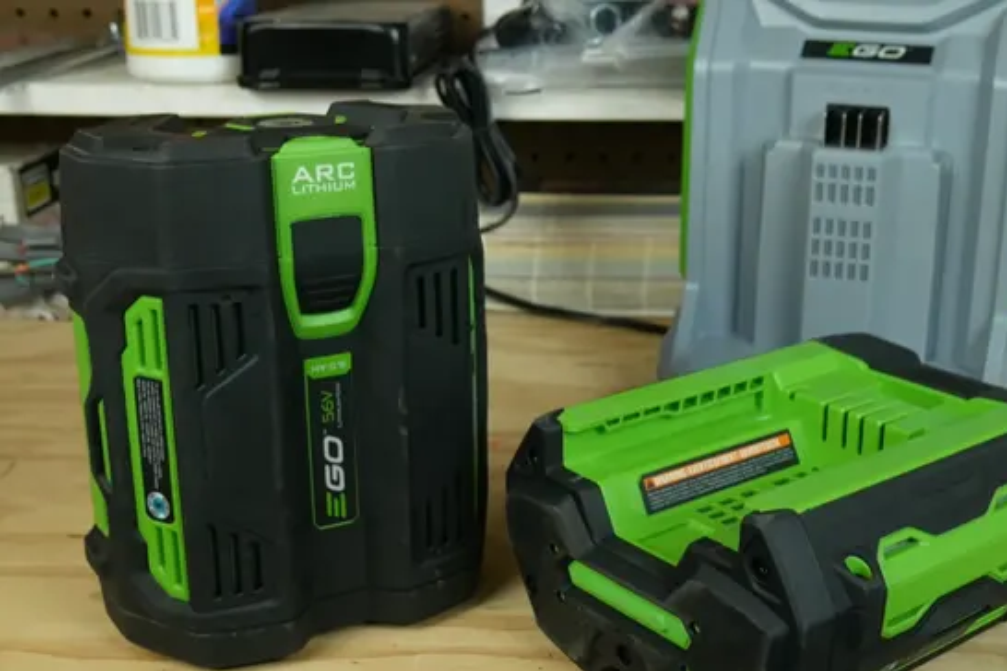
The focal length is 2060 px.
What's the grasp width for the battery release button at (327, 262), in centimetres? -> It measures about 2.6 centimetres.
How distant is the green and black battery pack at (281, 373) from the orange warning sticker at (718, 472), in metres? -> About 0.181 metres.
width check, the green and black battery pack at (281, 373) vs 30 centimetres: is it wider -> no
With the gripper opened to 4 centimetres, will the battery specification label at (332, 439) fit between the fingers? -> yes
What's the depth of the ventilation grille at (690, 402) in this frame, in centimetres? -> The depth is 83.8 centimetres.
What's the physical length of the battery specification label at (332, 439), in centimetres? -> It's 6.5 centimetres long.
